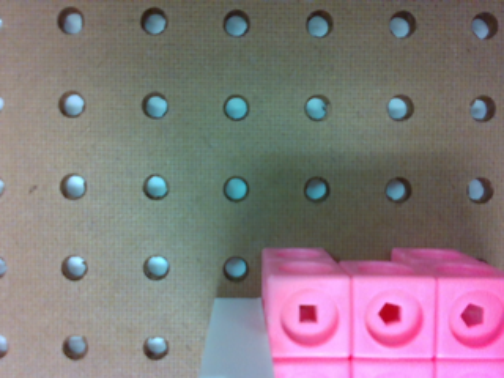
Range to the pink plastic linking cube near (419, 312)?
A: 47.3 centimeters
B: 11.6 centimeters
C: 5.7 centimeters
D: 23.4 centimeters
B
